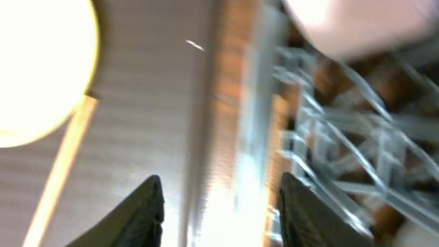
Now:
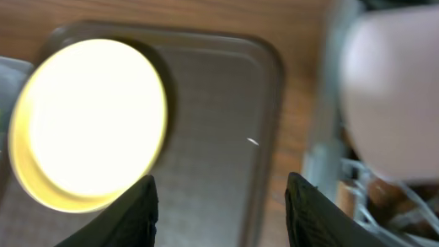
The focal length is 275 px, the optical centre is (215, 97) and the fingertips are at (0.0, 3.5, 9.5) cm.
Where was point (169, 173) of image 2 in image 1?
[109, 89]
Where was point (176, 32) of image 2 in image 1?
out of view
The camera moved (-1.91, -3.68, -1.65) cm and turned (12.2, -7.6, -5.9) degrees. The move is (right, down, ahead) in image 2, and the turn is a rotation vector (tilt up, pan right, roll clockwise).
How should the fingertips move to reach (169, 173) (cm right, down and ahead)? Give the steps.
In image 1: (109, 89)
Lens distortion: small
Without the rotation = (109, 89) rotated by (-12.2, 7.6, 5.9) degrees = (146, 138)
Shift in y = 138 - 173 = -35 px
Pixels from centre = 138 - 97 = 41 px
Depth = (focal length × move down - pixels from centre × move ahead) / shift = (275 × (-3.68) - 41 × (-1.65)) / (-35) = (-1012 - (-67.65)) / (-35) = -944.35 / (-35) = 27.0 cm
Right of the camera = (x - centre x) × depth / focal length = (169 - 215) × 27.0 / 275 = -4.5 cm
Down from the camera = (y - centre y) × depth / focal length = (173 - 97) × 27.0 / 275 = 7.5 cm
From the fingertips = (right, down, depth) - fingertips = (-4.5, 7.5, 27.0) - (0.0, 3.5, 9.5) = (-4.5, 4.0, 17.5) cm
Between the fingers? no
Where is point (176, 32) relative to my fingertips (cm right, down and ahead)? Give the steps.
In image 1: out of view, so can't triangulate
Depth by eye ≈ 30.9 cm
Right of the camera = (x - centre x) × depth / focal length = (176 - 215) × 30.9 / 275 = -4.4 cm
Down from the camera = (y - centre y) × depth / focal length = (32 - 97) × 30.9 / 275 = -7.3 cm
From the fingertips = (right, down, depth) - fingertips = (-4.4, -7.3, 30.9) - (0.0, 3.5, 9.5) = (-4.4, -10.8, 21.4) cm
Between the fingers? no
